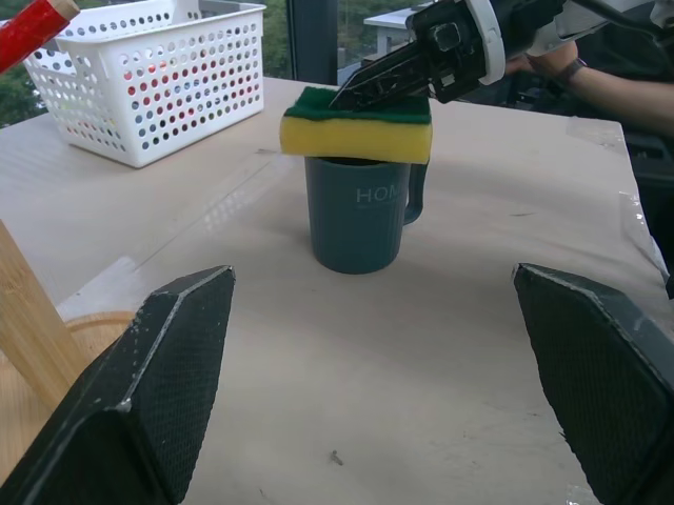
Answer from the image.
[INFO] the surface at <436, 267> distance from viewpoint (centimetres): 32
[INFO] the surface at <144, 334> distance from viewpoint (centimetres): 6
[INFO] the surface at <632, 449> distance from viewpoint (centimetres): 6
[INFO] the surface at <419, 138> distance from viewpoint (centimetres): 24
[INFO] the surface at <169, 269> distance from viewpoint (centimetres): 32
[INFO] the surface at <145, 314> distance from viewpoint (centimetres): 7
